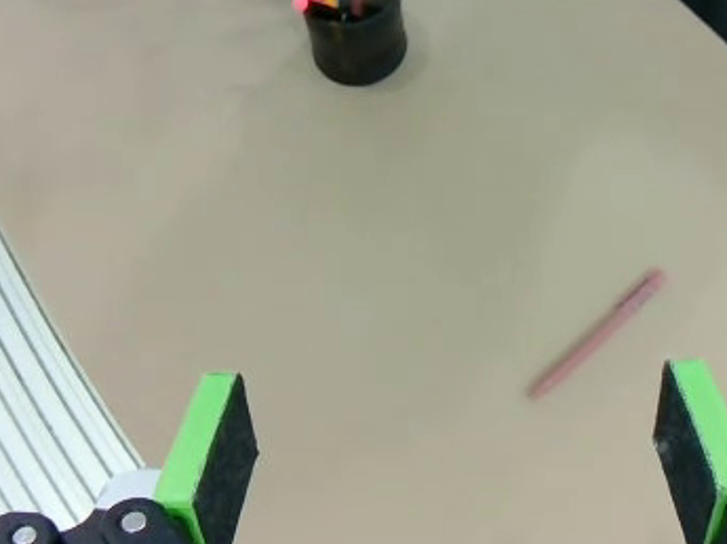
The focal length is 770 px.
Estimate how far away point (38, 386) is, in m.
0.678
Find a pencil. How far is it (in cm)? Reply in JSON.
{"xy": [650, 285], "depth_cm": 57.3}
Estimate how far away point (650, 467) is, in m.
0.525
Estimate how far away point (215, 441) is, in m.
0.117
